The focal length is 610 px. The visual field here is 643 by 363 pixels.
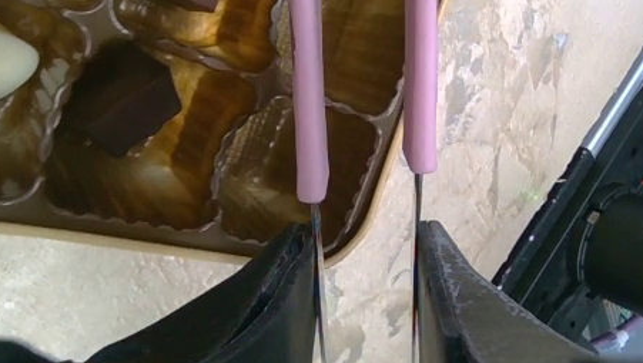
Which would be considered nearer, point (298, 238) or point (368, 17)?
point (298, 238)

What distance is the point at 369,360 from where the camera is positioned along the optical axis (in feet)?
0.947

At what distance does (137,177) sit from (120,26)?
0.181 feet

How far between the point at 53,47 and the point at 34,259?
7.9 cm

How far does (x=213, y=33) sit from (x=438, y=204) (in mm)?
157

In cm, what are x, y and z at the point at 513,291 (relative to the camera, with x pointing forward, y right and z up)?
(32.6, 10.5, -5.9)

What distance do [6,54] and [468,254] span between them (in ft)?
0.727

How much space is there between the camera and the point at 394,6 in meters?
0.184

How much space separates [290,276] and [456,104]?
18.4 centimetres

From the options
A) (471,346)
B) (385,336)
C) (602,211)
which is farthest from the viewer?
(602,211)

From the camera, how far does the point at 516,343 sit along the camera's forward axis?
76mm

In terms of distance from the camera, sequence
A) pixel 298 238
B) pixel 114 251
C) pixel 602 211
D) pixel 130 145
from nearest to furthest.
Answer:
pixel 298 238, pixel 130 145, pixel 114 251, pixel 602 211

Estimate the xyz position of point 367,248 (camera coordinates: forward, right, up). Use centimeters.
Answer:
(26.8, 2.1, -2.9)

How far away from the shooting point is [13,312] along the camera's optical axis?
20.0cm

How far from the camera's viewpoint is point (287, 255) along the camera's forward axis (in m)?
0.118

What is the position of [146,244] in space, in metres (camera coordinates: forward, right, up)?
(0.154, -0.041, -0.015)

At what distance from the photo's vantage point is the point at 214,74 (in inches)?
6.51

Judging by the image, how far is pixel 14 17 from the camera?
0.142 metres

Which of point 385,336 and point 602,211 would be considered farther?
point 602,211

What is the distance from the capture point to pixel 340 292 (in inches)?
10.49

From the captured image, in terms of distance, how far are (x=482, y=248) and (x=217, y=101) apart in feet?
0.606

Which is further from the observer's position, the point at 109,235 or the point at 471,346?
the point at 109,235

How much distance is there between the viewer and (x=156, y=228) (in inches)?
6.16
